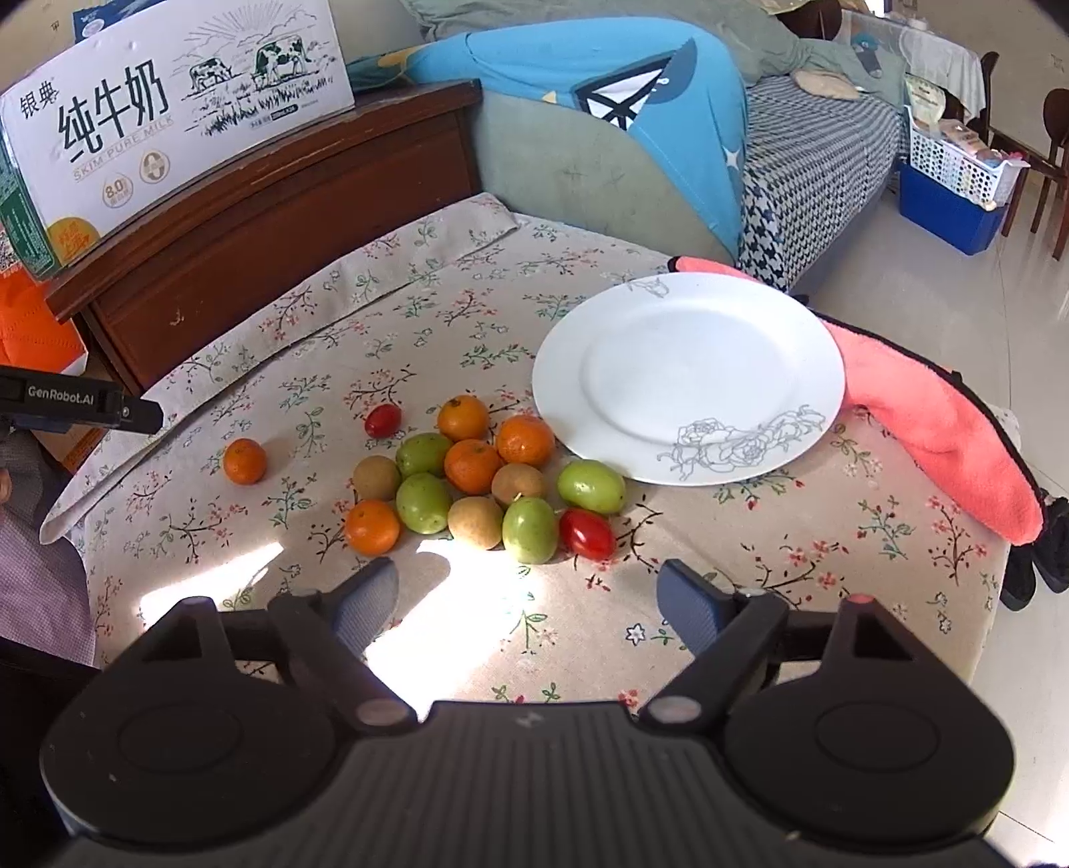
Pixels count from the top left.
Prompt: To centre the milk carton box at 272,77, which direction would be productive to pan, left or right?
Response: Left

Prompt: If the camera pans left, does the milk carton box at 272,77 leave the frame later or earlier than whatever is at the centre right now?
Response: Later

